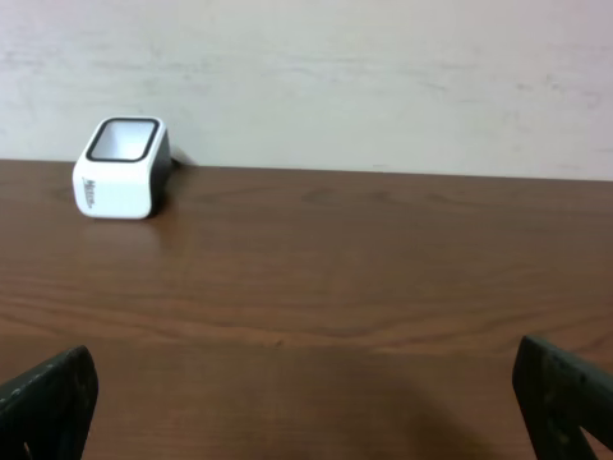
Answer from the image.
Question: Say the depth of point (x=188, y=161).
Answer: Depth: 23.9 inches.

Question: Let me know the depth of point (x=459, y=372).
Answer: Maybe 11.9 inches.

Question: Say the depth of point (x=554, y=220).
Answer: Point (x=554, y=220) sits about 19.8 inches away.

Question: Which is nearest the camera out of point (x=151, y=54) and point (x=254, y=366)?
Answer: Point (x=254, y=366), I think.

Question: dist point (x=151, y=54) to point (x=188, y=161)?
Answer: 5.9 inches or so.

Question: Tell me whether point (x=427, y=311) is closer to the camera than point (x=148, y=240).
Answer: Yes

